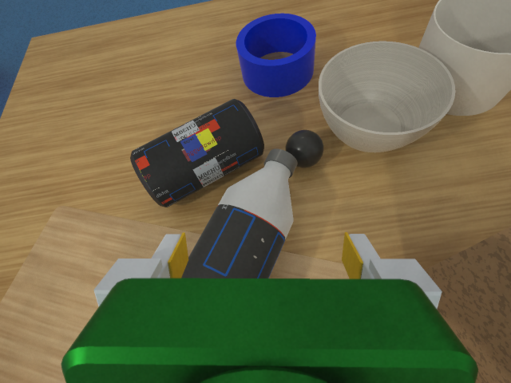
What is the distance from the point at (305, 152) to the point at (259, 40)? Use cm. 19.5
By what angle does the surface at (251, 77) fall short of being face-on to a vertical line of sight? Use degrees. 90
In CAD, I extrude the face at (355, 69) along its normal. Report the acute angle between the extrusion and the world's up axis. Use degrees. 72
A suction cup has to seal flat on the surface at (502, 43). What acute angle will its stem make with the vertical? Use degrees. 88
